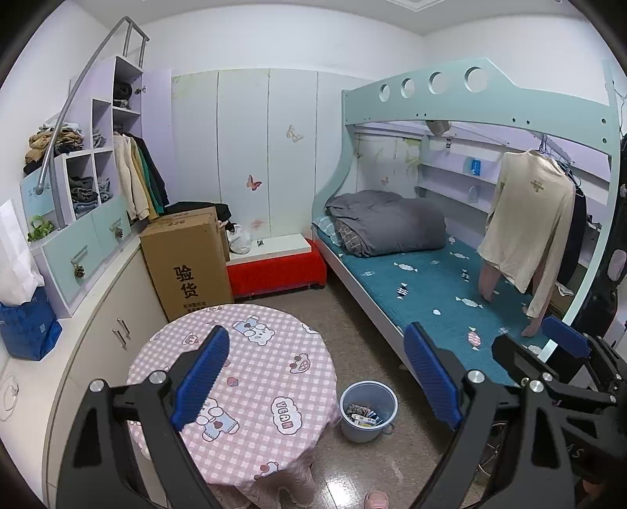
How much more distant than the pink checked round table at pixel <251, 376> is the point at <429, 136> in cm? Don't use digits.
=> one hundred forty-eight centimetres
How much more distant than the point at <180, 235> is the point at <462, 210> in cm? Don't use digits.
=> seventy-two centimetres
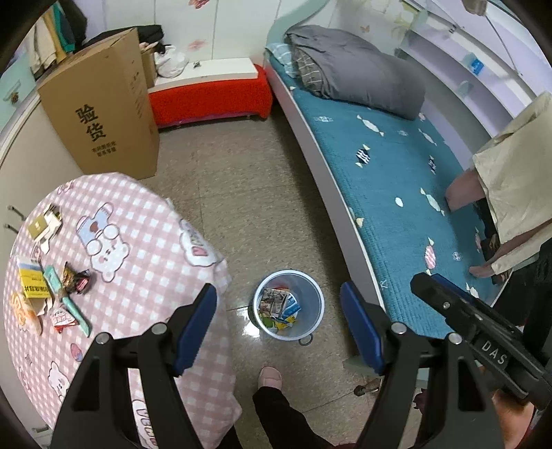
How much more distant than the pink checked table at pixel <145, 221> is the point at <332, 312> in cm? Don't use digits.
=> sixty-nine centimetres
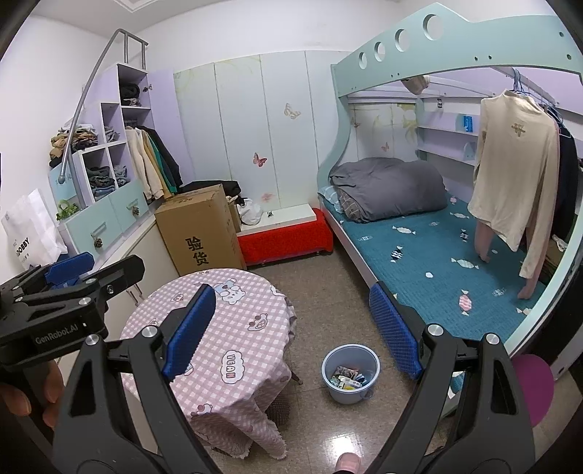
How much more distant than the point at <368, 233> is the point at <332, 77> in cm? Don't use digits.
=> twenty-six centimetres
